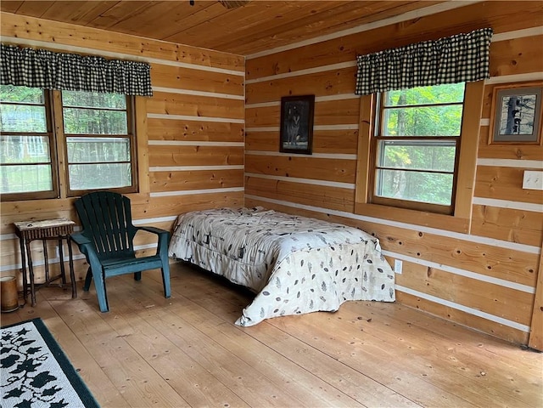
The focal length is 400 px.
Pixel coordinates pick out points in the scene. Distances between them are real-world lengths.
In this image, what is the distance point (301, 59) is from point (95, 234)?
2.66 meters

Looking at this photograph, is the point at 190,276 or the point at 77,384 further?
the point at 190,276

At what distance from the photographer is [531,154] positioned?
103 inches

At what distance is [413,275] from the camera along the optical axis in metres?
3.36

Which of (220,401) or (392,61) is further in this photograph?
(392,61)

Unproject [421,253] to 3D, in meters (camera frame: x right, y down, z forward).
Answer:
(1.23, 0.41, 3.28)

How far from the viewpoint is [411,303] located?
340 cm

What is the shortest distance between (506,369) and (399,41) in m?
2.51

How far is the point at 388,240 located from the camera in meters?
3.51

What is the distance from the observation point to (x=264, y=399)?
2135mm

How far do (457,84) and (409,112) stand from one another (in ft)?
1.42

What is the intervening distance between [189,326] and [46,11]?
279 centimetres

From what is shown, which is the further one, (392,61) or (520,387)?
(392,61)

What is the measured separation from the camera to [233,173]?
16.3 ft

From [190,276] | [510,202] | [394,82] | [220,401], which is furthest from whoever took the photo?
[190,276]

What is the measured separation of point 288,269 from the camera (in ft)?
9.96

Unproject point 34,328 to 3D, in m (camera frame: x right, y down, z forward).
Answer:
(-1.72, 0.90, 2.89)

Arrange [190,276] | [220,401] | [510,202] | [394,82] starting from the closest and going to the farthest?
[220,401] < [510,202] < [394,82] < [190,276]

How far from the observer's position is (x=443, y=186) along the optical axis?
10.3 ft

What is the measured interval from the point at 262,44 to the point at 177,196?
1.89 metres

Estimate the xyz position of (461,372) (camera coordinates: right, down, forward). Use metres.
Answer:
(1.15, 1.02, 2.41)

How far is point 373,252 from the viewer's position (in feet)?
11.5

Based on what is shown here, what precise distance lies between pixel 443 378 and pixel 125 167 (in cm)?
339
